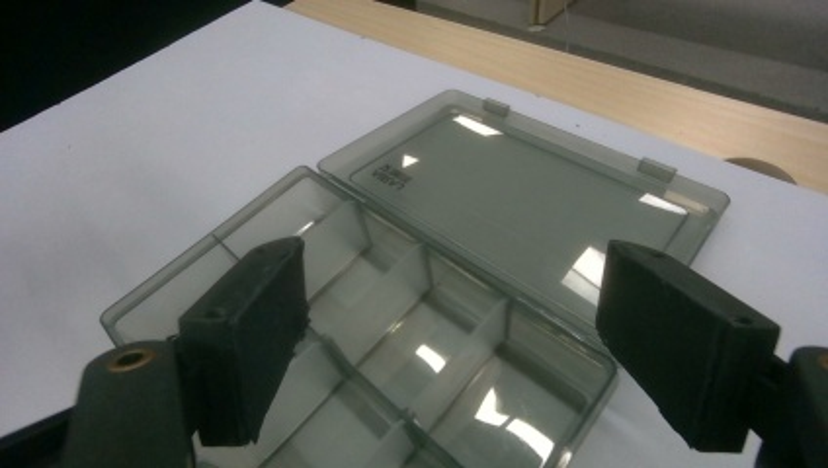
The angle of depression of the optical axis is 51°.
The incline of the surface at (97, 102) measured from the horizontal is 0°.
